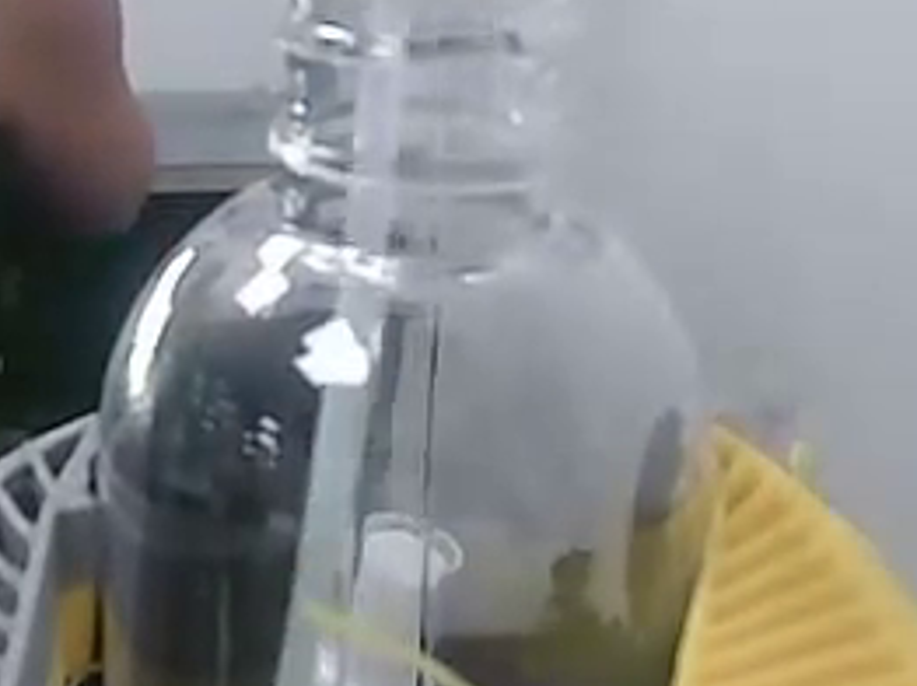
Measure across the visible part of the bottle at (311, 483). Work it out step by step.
Physical span ≈ 4.3 cm
Endpoints: (99, 485), (694, 481)
Span in the image = √((694 − 99)² + (485 − 481)²) = 595 px
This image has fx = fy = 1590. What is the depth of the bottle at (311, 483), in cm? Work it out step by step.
Distance = focal length × physical span ÷ span in the image = 1590 × 4.3 ÷ 595 = 11.5 cm
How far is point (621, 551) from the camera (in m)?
0.108
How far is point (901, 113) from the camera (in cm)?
119.6
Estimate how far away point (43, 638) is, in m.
0.106
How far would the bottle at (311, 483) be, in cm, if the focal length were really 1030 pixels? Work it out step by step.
Distance = focal length × physical span ÷ span in the image = 1030 × 4.3 ÷ 595 = 7.4 cm
